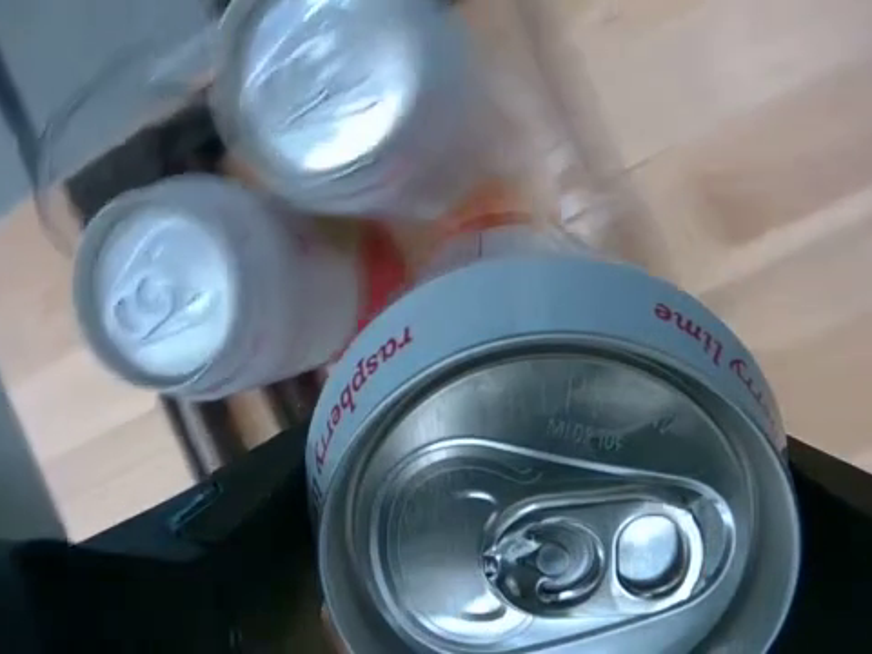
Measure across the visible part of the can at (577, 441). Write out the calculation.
True span: about 5.9 cm
Edges: (307, 441), (785, 441)
Apparent span = 785 - 307 = 478 px
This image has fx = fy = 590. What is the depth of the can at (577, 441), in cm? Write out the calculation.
Depth = focal length * true span / apparent span = 590 * 5.9 / 478 = 7.3 cm
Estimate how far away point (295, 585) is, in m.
0.077
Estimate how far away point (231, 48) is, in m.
0.169
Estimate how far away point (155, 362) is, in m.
0.168
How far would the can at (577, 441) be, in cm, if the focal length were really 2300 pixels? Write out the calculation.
Depth = focal length * true span / apparent span = 2300 * 5.9 / 478 = 28.4 cm
